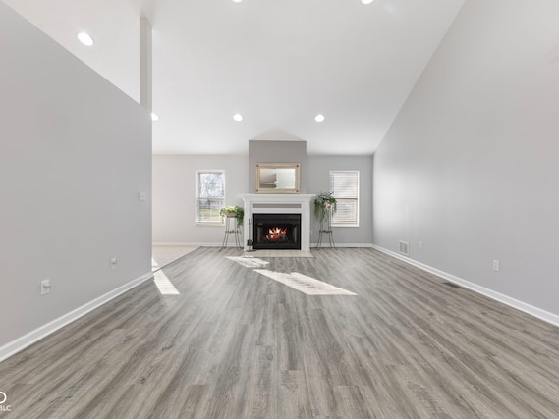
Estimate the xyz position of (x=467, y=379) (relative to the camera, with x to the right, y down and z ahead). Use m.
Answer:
(1.12, 1.02, 1.71)

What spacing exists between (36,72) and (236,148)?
5.33 meters

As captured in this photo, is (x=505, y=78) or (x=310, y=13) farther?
(x=310, y=13)

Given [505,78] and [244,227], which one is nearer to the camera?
[505,78]

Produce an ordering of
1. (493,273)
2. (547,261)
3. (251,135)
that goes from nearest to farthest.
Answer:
(547,261) < (493,273) < (251,135)

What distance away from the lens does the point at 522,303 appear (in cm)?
291

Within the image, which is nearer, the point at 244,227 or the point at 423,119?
the point at 423,119

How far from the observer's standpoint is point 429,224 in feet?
15.3

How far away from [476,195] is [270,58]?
3.67 metres

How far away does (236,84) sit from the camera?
5.25 m

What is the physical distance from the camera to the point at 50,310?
233 centimetres

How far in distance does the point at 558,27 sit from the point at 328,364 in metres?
3.52

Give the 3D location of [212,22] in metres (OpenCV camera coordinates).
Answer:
(-0.94, -2.62, 3.99)

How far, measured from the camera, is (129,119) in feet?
11.6

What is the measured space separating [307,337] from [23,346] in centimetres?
206

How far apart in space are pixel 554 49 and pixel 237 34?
146 inches

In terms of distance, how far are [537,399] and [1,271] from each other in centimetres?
333

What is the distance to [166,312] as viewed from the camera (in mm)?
2805

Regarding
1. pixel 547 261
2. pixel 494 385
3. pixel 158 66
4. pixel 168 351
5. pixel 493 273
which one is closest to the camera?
pixel 494 385

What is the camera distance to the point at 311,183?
772 cm

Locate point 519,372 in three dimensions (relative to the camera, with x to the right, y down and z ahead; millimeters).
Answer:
(1502, 1022, 1790)

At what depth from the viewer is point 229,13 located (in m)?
3.87

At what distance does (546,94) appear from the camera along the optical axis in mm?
2676
